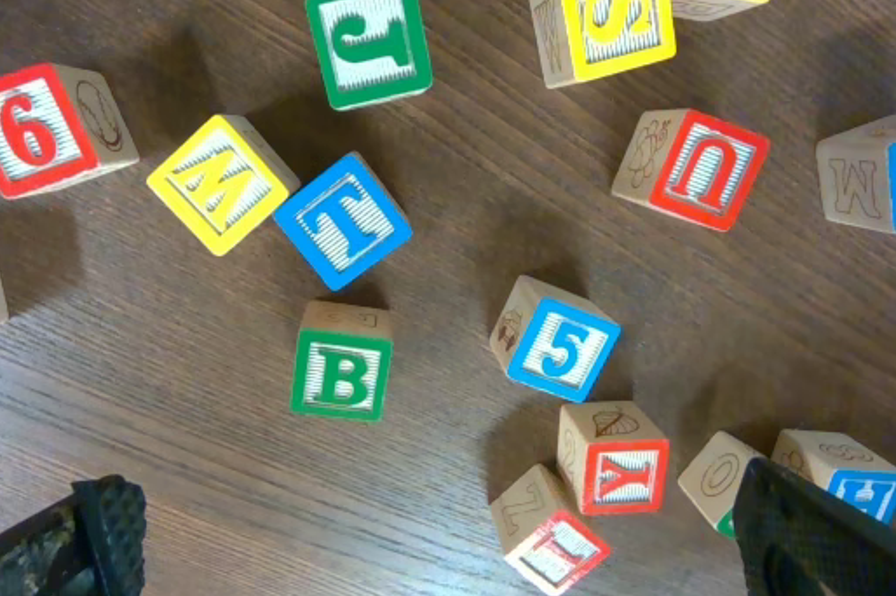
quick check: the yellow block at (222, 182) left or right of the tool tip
Left, no doubt.
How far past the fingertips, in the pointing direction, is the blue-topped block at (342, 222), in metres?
Estimated 0.091 metres.
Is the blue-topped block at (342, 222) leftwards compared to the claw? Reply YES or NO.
YES
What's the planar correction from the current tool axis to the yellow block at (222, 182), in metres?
Shift 0.057 metres to the left and 0.032 metres up.
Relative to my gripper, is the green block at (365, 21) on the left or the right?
I'm going with left.
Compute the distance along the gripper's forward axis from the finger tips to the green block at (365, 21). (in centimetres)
It's 10.0 centimetres.
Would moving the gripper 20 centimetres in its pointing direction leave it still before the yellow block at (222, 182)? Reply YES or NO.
NO
